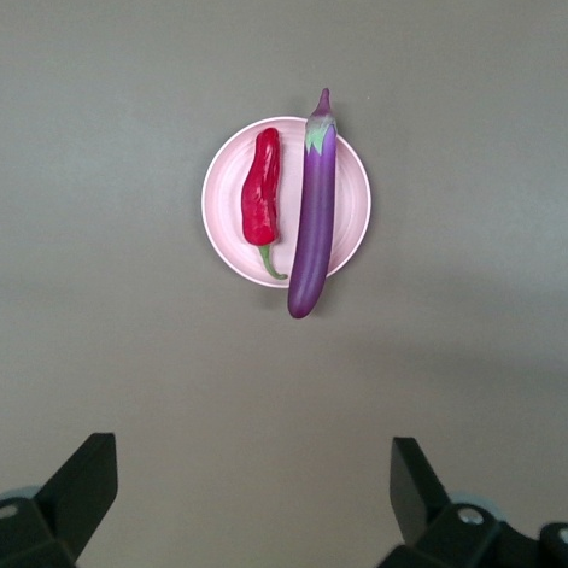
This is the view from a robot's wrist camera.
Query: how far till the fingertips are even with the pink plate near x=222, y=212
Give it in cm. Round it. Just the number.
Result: 41
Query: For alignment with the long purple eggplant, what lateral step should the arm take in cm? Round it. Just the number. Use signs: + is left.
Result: -5
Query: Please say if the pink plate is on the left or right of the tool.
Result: left
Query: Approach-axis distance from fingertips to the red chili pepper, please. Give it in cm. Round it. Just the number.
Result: 38
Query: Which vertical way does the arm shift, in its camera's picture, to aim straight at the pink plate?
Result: up
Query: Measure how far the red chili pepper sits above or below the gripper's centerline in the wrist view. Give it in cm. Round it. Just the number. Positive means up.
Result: +14
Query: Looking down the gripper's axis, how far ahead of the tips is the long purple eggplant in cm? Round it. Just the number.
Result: 36
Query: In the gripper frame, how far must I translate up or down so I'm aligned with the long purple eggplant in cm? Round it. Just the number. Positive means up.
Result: +14
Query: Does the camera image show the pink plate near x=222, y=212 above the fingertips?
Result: yes
